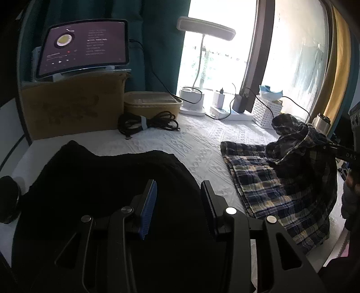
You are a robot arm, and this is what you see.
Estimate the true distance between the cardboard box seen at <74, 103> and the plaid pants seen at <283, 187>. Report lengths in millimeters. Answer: 485
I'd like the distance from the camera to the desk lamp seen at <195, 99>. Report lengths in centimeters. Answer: 46.9
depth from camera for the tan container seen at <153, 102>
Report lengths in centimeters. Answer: 33.8
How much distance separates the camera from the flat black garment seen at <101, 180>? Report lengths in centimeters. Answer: 17.4
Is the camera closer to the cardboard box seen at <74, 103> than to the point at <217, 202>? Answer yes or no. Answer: no
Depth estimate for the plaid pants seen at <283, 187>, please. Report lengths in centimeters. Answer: 21.4
